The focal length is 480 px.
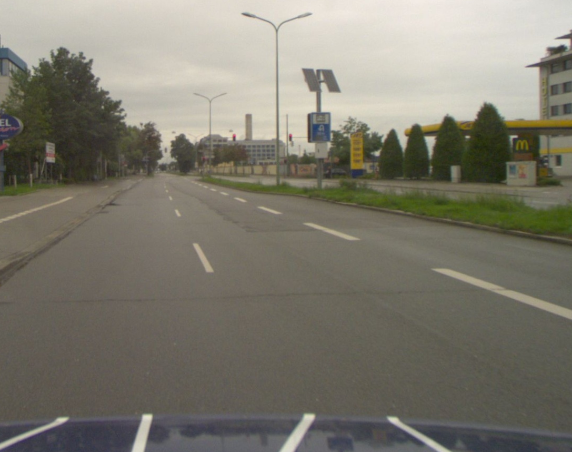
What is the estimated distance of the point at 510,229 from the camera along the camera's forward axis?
11538 mm

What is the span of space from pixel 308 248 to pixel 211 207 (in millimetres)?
10381

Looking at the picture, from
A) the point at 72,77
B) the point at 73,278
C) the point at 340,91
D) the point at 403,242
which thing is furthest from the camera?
the point at 72,77

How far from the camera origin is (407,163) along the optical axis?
5259cm

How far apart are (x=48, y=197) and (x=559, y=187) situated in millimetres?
29725

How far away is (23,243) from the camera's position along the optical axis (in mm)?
9723

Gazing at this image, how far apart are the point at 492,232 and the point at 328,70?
51.2ft

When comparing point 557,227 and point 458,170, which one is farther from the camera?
point 458,170

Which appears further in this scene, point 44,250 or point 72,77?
point 72,77

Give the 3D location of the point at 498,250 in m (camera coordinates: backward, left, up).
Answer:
(-10.32, -3.59, -0.37)

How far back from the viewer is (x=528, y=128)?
2084 inches

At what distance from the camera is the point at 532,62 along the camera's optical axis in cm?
7433

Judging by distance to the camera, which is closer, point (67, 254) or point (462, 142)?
point (67, 254)

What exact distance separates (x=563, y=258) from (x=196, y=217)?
9539mm

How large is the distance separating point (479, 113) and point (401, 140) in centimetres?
1422

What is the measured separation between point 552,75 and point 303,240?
72612 millimetres

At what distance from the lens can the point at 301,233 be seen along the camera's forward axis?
40.5 ft

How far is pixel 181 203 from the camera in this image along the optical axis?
22.2 meters

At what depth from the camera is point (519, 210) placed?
14.3 meters

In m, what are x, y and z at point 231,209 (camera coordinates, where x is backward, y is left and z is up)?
(-18.57, 2.25, 0.60)

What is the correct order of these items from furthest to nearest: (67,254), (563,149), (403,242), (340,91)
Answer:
(563,149) > (340,91) > (403,242) > (67,254)

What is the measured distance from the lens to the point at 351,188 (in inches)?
900

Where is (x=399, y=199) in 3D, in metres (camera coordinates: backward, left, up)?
(-18.03, -3.47, 0.98)
